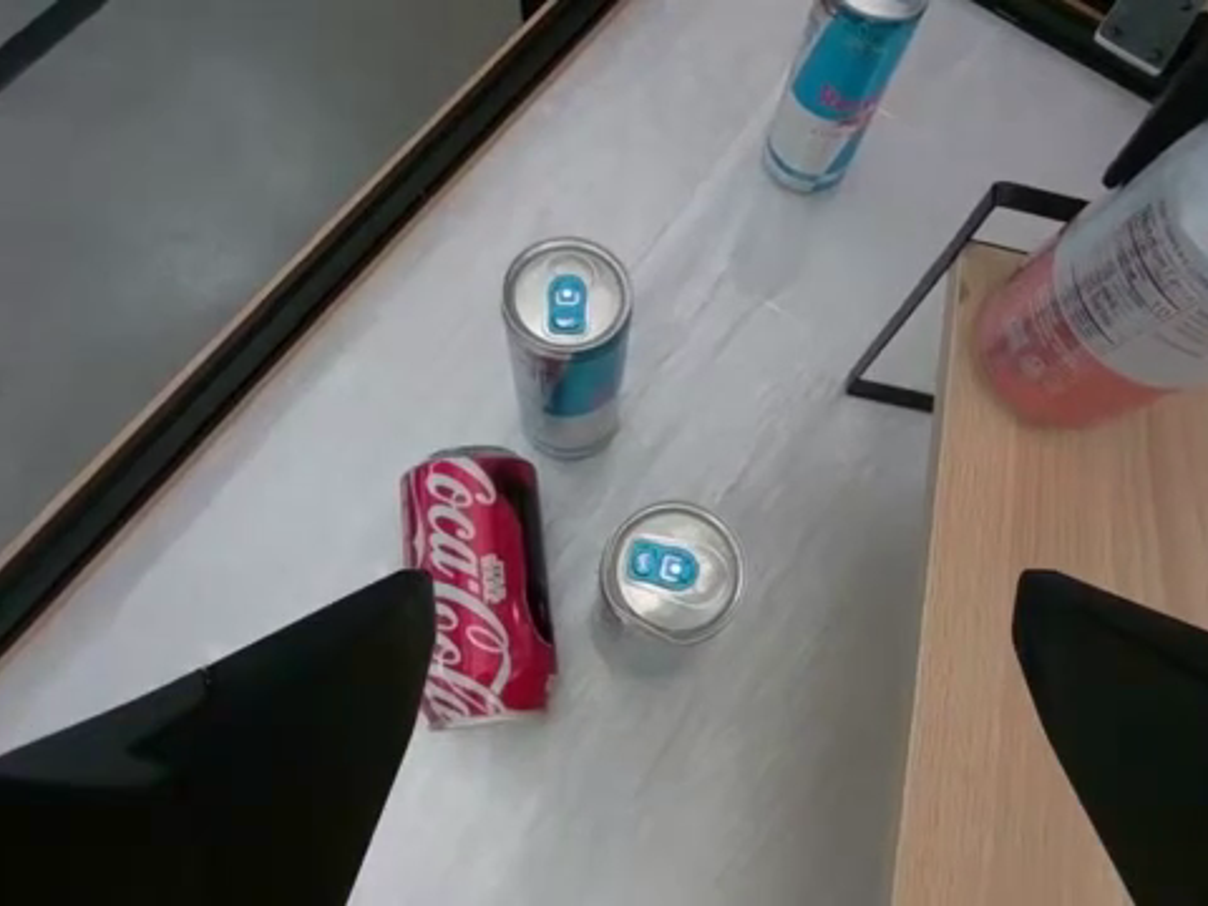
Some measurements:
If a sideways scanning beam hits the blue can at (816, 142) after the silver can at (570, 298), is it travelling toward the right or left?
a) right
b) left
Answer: a
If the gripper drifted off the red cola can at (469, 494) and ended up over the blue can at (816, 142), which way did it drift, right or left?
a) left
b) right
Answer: b
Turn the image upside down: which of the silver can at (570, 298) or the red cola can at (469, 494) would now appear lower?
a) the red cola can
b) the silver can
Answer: b
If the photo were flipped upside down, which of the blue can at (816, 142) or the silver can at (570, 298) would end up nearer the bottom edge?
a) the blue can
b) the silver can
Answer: a
